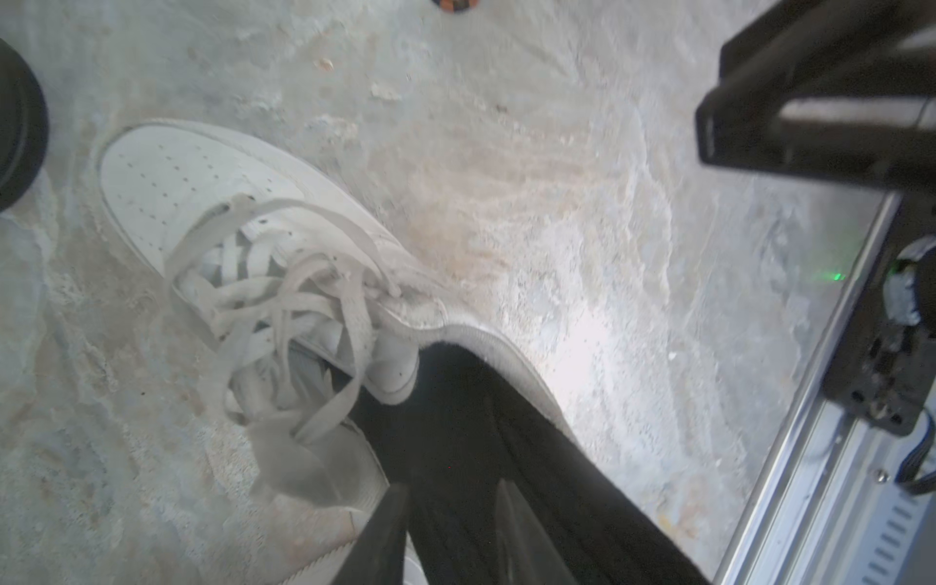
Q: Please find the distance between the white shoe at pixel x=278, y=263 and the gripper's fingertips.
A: 0.10 m.
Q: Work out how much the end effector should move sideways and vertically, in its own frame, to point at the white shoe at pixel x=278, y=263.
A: 0.07 m to the left and 0.04 m up.
